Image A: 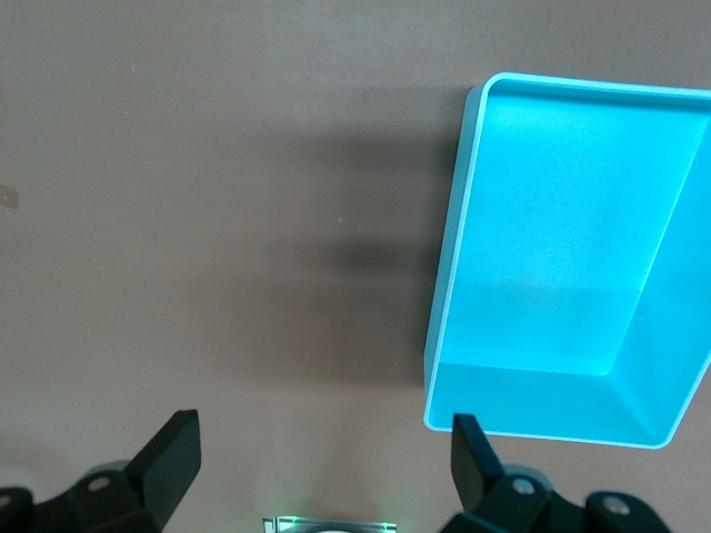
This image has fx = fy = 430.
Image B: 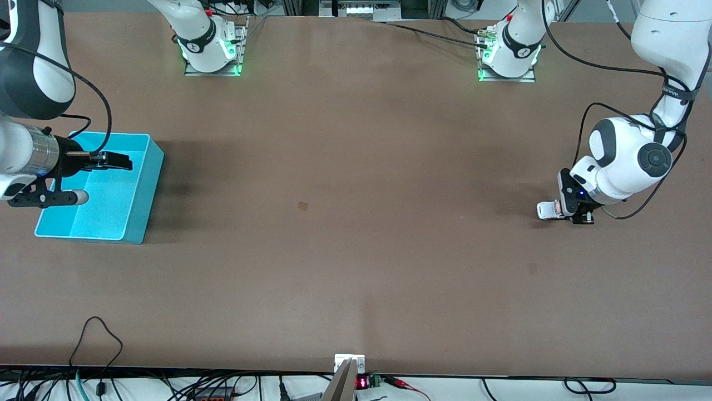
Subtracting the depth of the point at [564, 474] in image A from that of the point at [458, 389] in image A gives -107 millimetres.
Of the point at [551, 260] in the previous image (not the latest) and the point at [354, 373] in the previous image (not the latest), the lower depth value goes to the point at [551, 260] in the previous image (not the latest).
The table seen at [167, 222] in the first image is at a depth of 449 millimetres.
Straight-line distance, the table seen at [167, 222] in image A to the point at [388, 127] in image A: 248 millimetres.
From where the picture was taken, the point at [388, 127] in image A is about 401 millimetres away.
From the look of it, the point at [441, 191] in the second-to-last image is 423 millimetres from the camera.
